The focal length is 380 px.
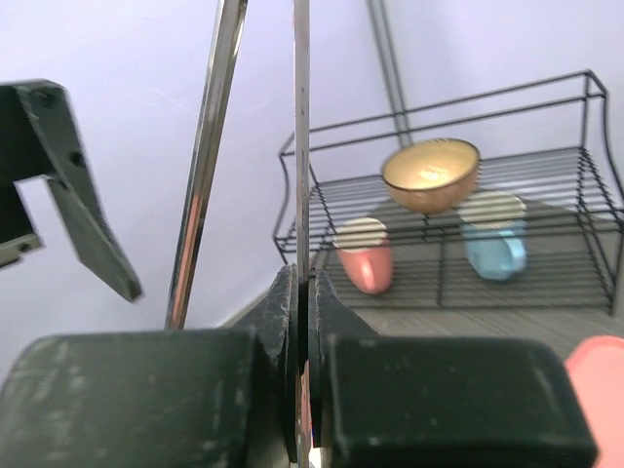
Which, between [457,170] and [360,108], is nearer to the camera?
[457,170]

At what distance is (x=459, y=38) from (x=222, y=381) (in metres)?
0.776

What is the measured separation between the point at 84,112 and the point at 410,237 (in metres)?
0.545

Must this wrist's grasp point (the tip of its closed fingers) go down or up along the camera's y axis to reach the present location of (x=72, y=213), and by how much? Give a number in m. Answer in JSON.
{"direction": "up", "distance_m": 0.029}

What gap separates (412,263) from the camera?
658mm

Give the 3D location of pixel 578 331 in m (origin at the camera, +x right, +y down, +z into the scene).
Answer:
(0.332, 0.122, 0.473)

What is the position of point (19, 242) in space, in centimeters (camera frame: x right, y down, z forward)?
(-17.3, 0.5, 22.2)

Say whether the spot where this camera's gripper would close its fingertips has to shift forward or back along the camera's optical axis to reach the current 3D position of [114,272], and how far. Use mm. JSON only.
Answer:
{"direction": "forward", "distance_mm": 51}

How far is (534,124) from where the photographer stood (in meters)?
0.650

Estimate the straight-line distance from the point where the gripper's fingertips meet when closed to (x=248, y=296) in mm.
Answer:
684

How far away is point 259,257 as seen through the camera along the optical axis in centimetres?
79.4

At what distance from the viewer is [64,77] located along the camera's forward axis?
0.520 meters

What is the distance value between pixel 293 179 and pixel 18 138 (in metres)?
0.595

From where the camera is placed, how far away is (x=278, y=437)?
0.064 meters

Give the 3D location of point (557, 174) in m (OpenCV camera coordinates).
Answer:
(0.425, -0.104, 0.660)

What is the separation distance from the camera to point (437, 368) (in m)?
0.032

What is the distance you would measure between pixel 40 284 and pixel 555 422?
70.8 cm

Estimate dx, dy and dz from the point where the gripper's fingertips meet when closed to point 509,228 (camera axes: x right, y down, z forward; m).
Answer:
(0.254, -0.024, 0.338)

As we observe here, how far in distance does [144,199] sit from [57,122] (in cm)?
45.3

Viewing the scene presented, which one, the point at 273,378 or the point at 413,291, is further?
the point at 413,291

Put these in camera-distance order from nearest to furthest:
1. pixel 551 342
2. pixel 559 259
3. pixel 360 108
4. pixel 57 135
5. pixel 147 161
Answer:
pixel 57 135 < pixel 551 342 < pixel 559 259 < pixel 147 161 < pixel 360 108

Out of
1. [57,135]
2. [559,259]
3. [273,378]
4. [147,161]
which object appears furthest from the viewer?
[147,161]

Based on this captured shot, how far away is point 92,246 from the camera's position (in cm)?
20.8

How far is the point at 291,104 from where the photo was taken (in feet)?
2.377

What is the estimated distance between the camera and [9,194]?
0.217 metres

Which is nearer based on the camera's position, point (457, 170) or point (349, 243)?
point (457, 170)

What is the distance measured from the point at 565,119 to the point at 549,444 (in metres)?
0.722
